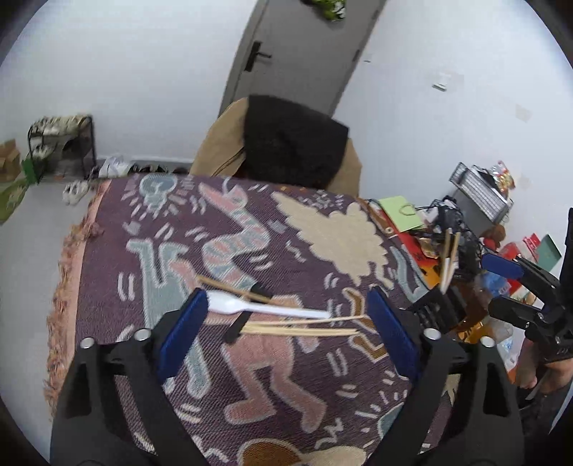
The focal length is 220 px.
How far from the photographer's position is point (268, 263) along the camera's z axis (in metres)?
0.34

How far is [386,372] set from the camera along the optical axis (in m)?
0.26

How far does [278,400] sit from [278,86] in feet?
5.52

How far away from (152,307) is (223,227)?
0.18 metres

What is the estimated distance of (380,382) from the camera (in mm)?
245

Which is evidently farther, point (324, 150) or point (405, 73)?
point (405, 73)

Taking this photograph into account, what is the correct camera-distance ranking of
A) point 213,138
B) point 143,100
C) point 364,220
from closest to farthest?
point 213,138, point 364,220, point 143,100

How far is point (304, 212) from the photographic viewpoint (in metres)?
0.47

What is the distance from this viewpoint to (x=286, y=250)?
1.237ft

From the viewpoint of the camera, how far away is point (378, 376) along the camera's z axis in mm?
251

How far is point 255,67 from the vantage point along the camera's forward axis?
46.95 inches

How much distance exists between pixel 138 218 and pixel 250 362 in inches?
10.98

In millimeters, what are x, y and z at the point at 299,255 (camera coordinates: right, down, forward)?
(23, 44, 380)

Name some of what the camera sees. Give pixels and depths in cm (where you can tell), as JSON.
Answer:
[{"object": "wire basket", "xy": [480, 186]}, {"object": "black cover", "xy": [290, 150], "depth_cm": 54.4}, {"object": "white plastic fork", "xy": [265, 309], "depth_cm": 27.4}, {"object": "patterned tablecloth", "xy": [250, 251], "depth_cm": 34.6}, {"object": "black utensil holder", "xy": [435, 312], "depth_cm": 25.0}]

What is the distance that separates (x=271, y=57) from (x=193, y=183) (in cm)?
131.6

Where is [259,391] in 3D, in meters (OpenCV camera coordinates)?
(-0.030, 0.182, 0.199)

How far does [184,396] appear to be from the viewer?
0.16 metres

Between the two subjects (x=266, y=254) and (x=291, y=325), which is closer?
(x=291, y=325)
